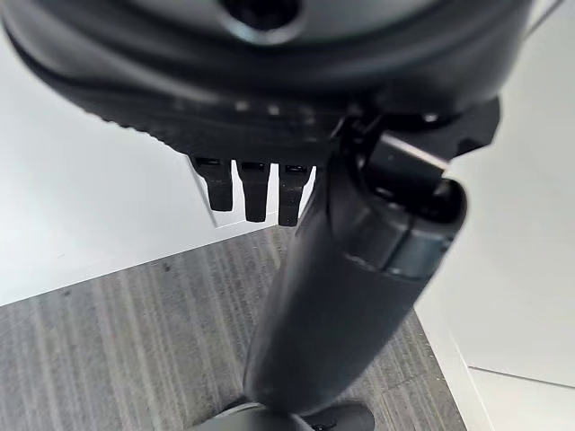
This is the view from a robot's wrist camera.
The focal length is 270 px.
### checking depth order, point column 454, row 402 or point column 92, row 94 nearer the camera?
Point column 92, row 94.

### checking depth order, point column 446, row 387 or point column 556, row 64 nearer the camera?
Point column 556, row 64.

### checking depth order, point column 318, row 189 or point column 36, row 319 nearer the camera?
Point column 318, row 189.

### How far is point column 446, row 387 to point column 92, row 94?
803 mm.

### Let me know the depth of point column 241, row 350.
598 mm.

